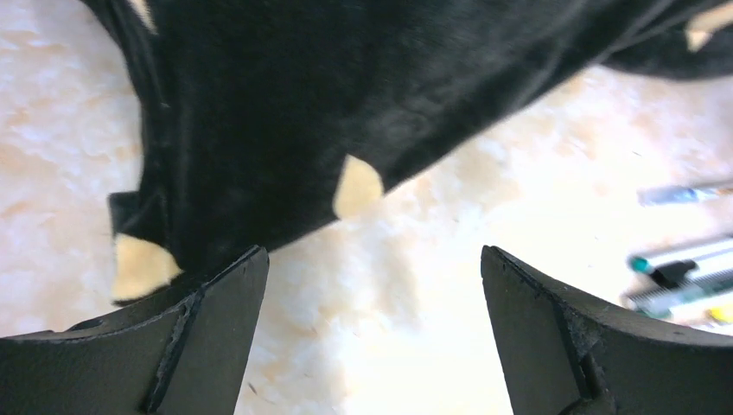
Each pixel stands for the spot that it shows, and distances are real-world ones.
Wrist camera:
<question>Any idea how far point column 316, row 387 is from point column 490, row 61? Roughly is fine.</question>
<answer>10 in.</answer>
<question>Any idea how far point column 690, row 35 is from point column 123, row 375? Roughly is fine.</question>
<answer>17 in.</answer>
<question>Any idea how far point column 411, row 105 is from point column 25, row 22? Roughly is fine.</question>
<answer>13 in.</answer>
<question>How far away does point column 490, row 61 sit from the point where this was shot? Roughly is fine.</question>
<answer>9 in.</answer>
